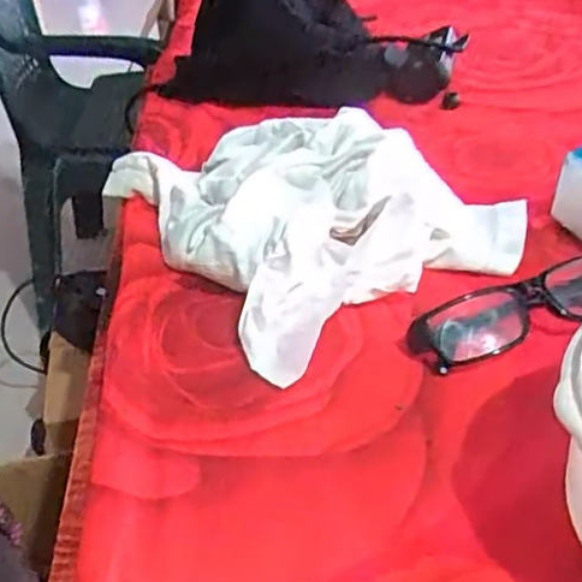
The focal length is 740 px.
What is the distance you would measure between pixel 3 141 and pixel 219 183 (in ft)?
7.897

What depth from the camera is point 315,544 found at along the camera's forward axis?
31.5cm

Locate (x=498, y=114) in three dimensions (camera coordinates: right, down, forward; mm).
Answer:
(187, -159, 679)

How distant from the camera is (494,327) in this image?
16.26 inches

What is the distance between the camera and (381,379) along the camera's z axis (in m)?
0.396

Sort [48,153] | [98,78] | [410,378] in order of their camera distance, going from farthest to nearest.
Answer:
[98,78]
[48,153]
[410,378]

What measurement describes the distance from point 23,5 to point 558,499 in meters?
1.093

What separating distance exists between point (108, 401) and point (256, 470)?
9.2 cm

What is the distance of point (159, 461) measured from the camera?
350 mm

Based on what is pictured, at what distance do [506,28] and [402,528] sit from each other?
742mm

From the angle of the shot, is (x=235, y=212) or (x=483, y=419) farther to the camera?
(x=235, y=212)

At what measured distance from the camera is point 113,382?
39.2 cm

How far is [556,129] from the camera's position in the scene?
0.649m

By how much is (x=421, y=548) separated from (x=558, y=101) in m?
0.513

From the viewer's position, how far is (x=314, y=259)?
1.448 feet

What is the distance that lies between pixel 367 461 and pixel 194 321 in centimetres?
13.7

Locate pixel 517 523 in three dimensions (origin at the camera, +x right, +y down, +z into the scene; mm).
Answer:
(98, 101, 319)

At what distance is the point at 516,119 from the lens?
66.9cm

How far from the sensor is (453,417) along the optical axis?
0.373 m

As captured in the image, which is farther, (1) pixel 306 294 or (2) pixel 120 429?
(1) pixel 306 294

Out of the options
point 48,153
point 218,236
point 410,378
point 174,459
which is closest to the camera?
point 174,459

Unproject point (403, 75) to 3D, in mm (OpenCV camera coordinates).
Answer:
(105, -202, 701)

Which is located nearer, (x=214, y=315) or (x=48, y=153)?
(x=214, y=315)
